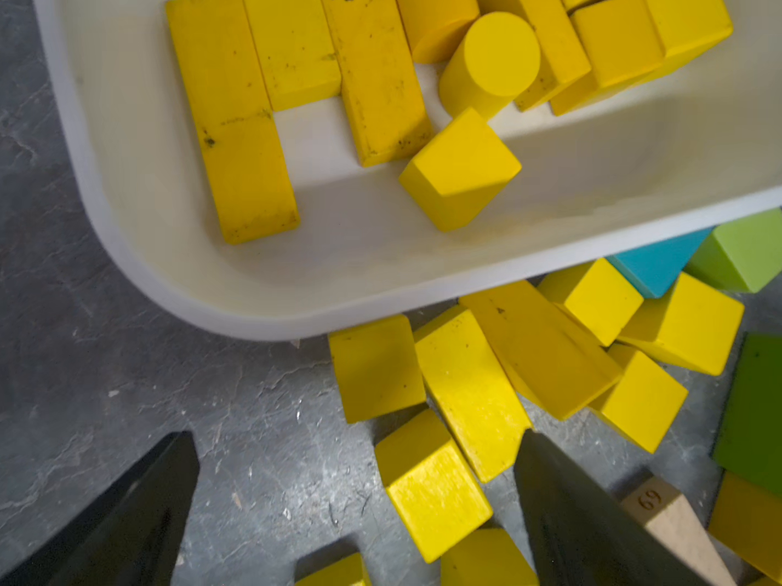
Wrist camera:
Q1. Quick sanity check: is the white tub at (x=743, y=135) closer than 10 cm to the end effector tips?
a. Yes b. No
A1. b. No

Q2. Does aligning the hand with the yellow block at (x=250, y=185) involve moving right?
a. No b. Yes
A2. a. No

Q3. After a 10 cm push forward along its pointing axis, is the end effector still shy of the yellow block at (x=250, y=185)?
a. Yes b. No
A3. b. No

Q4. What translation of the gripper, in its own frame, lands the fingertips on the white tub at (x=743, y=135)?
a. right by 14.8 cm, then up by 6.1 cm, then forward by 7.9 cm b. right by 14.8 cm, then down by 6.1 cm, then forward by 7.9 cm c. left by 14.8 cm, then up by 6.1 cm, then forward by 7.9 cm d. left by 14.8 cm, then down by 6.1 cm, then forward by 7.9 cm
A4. a. right by 14.8 cm, then up by 6.1 cm, then forward by 7.9 cm

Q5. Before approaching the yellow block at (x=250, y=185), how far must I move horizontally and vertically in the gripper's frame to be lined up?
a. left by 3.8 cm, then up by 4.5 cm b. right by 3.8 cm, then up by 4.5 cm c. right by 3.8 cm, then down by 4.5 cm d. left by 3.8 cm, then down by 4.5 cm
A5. a. left by 3.8 cm, then up by 4.5 cm

